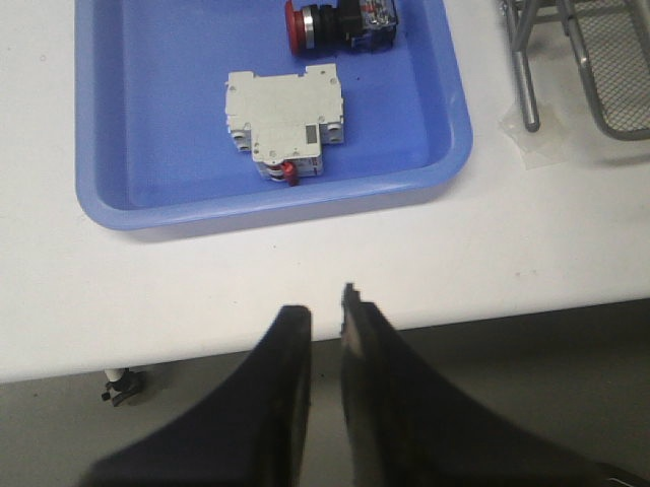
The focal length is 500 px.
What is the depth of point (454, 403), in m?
0.072
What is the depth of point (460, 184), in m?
0.344
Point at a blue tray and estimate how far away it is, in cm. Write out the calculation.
Position in the image: (158, 161)
Opposite edges: (76, 114), (466, 114)
Size in pixels = 466 - 76 = 390 px
True size: about 26.1 cm
Distance from the camera = focal length * true size / size in pixels = 500 * 26.1 / 390 = 33.5 cm
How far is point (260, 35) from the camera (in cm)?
38.1
